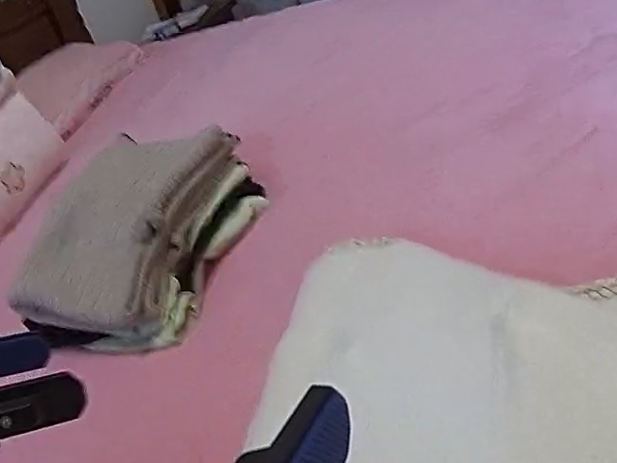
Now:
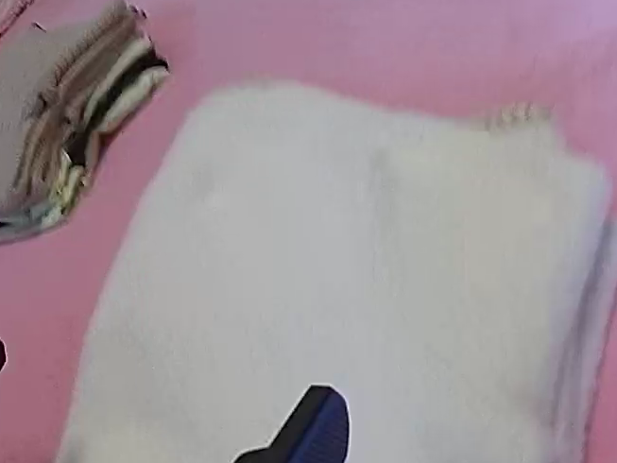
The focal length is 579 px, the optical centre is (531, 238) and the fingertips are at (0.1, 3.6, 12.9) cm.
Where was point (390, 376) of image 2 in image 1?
out of view
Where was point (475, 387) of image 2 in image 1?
out of view
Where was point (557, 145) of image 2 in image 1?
out of view
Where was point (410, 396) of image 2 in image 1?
out of view
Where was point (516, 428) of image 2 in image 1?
out of view
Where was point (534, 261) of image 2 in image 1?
out of view
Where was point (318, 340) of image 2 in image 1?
out of view
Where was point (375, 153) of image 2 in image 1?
[493, 319]
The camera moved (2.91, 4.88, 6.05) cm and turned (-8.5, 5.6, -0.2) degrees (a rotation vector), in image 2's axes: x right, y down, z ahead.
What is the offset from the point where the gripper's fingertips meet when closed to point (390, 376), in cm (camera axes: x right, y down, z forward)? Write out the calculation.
In image 1: out of view, so can't triangulate
Depth by eye ≈ 24.3 cm
Right of the camera ≈ -6.1 cm
Down from the camera ≈ 6.0 cm
From the fingertips = (right, down, depth) - fingertips = (-6.1, 6.0, 24.3) - (0.1, 3.6, 12.9) = (-6.2, 2.4, 11.4) cm
Is that point where the fingertips would close? no
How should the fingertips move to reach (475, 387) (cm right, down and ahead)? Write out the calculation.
In image 1: out of view, so can't triangulate
Depth by eye ≈ 23.7 cm
Right of the camera ≈ -2.3 cm
Down from the camera ≈ 6.3 cm
From the fingertips = (right, down, depth) - fingertips = (-2.3, 6.3, 23.7) - (0.1, 3.6, 12.9) = (-2.4, 2.7, 10.8) cm
Is that point where the fingertips would close? no
